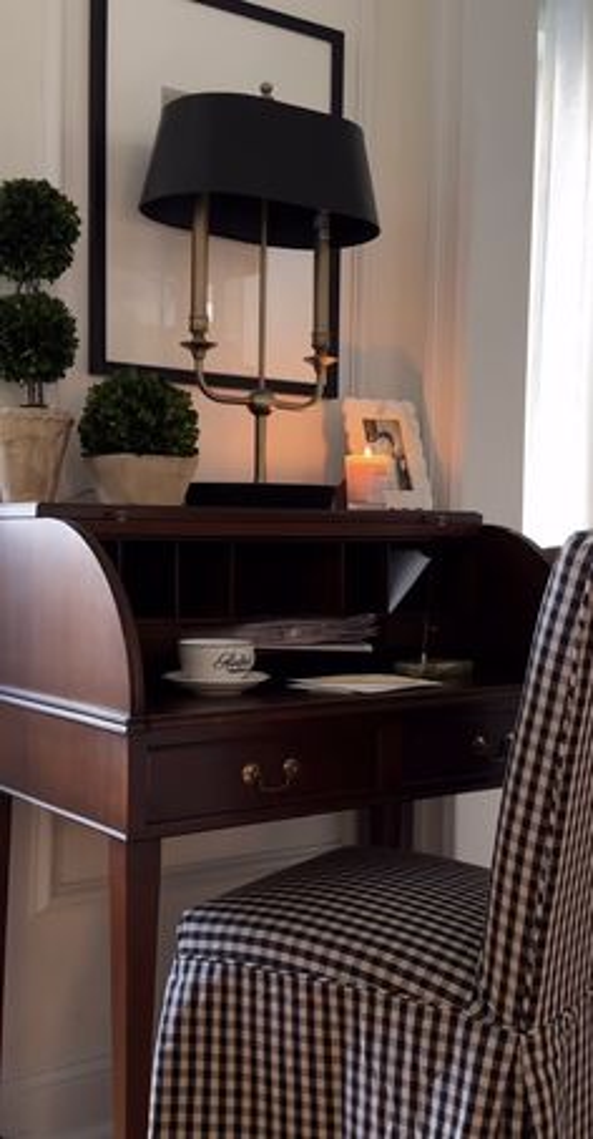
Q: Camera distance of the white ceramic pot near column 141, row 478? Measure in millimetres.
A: Depth: 2815 mm.
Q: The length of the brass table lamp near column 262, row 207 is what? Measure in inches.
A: 22.7 in or so.
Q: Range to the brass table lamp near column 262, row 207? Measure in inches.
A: 118.2 in.
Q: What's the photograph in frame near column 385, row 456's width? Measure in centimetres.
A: roughly 13.2 cm
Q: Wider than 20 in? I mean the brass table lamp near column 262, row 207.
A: no
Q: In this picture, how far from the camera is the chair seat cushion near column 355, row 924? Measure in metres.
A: It's roughly 2.420 m from the lens.
